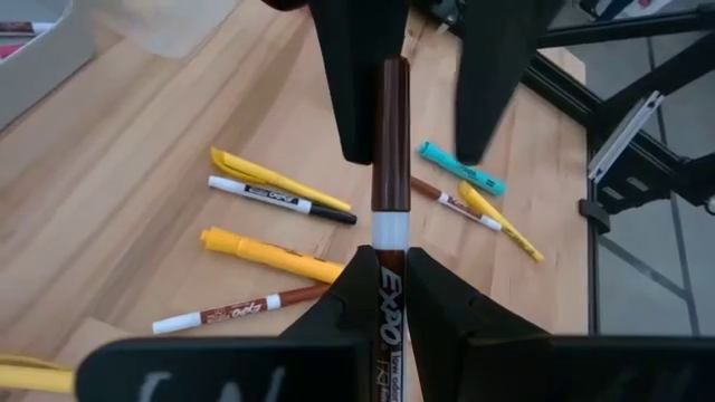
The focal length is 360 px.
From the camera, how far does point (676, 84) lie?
0.512 meters

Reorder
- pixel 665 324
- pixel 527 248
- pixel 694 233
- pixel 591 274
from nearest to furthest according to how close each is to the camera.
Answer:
1. pixel 527 248
2. pixel 591 274
3. pixel 665 324
4. pixel 694 233

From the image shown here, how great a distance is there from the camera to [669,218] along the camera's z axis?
2371 millimetres

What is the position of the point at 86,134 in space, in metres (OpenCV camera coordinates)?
(-0.218, -0.056, 0.285)

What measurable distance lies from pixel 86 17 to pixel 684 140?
384.8 centimetres

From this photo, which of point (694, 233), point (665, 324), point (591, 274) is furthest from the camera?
point (694, 233)

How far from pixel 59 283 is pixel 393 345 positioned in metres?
0.256

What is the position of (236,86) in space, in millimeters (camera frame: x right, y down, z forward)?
(-124, -118, 360)

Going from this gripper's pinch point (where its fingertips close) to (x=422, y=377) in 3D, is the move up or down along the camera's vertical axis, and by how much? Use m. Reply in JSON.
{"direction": "down", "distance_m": 0.020}

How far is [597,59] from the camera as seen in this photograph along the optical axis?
9.037 feet

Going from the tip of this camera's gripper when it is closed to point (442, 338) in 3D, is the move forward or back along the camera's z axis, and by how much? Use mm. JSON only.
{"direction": "back", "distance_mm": 41}

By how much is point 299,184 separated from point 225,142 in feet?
0.257

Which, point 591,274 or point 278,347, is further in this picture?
point 591,274

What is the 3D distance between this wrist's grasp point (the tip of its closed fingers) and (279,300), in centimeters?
20.3

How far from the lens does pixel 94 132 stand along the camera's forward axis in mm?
288

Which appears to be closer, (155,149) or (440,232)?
(155,149)

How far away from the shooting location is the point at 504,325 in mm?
62

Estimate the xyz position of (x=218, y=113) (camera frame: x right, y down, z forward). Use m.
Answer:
(-0.134, -0.086, 0.341)

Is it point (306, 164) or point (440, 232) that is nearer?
point (306, 164)

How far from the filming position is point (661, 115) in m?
2.881

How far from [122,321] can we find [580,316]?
47.5cm

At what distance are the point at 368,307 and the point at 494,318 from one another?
23mm

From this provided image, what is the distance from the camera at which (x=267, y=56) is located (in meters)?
0.391

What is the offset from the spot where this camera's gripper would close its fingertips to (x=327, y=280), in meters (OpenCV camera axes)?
(-0.038, 0.047, 0.202)

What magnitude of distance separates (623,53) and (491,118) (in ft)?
12.839

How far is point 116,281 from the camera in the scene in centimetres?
25.6

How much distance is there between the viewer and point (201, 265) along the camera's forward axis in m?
0.284
